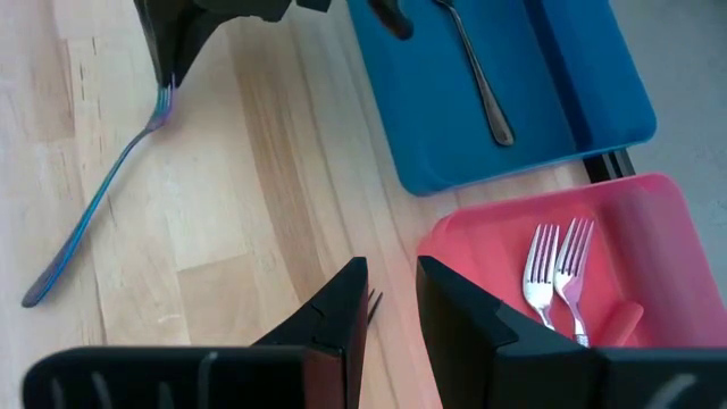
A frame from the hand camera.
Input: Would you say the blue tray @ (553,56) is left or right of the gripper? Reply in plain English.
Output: It's right for the blue tray @ (553,56).
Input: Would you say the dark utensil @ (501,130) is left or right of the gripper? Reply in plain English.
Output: It's right for the dark utensil @ (501,130).
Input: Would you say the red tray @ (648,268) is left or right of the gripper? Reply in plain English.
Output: It's right for the red tray @ (648,268).
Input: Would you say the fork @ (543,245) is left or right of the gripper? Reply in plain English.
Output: It's right for the fork @ (543,245).
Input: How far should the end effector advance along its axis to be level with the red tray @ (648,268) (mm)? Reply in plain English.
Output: Roughly 151 mm.
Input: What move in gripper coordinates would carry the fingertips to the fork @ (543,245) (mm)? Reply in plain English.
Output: It's 135 mm right, 77 mm down and 168 mm forward in the gripper's frame.
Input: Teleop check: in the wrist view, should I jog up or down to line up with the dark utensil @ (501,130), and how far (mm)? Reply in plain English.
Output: A correction of 8 mm up.
